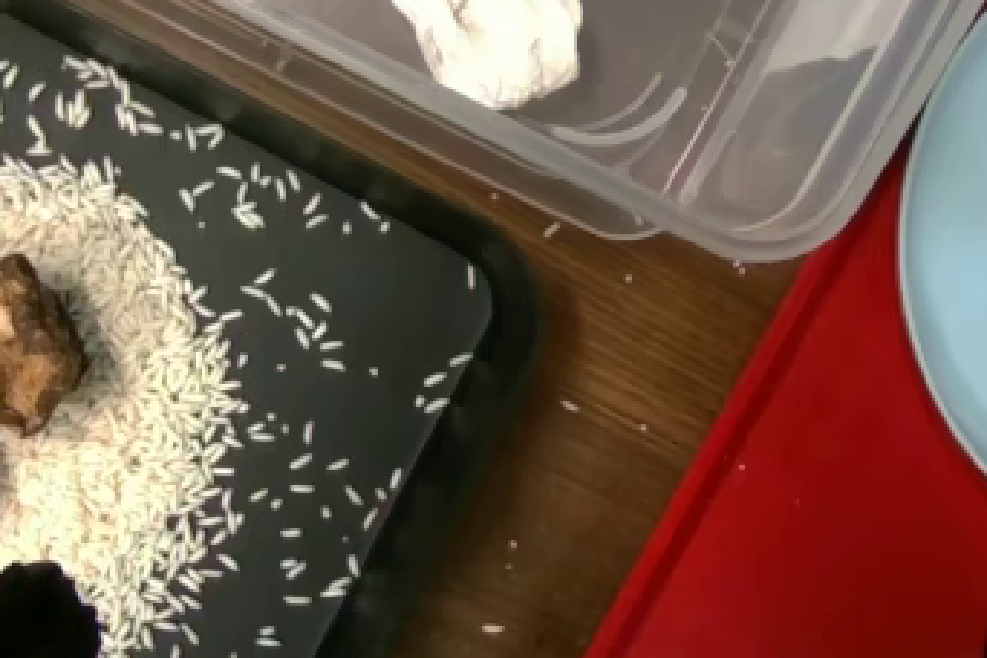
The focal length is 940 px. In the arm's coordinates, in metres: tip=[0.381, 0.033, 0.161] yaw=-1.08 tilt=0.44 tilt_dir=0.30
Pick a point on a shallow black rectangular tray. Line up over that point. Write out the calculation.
Shallow black rectangular tray: at (454, 295)
Spot straight below the gripper: (484, 390)
Offset right in the image ≈ -0.008 m
Offset up in the image ≈ 0.026 m
Image right, in the arm's axes = (cos(yaw), sin(yaw)) = (cos(-1.08), sin(-1.08)) = (0.471, -0.882)
Image up, in the arm's axes = (-sin(yaw), cos(yaw)) = (0.882, 0.471)
Move = offset right * image right + offset up * image up = -0.008 * (0.471, -0.882) + 0.026 * (0.882, 0.471) = (0.019, 0.019) m
New position = tip + move = (0.381, 0.033) + (0.019, 0.019) = (0.400, 0.052) m
Distance to move = sqrt(0.019^2 + 0.019^2) = 0.027 m
Lined up already (within 0.02 m)? 0.027 >= 0.02, so no
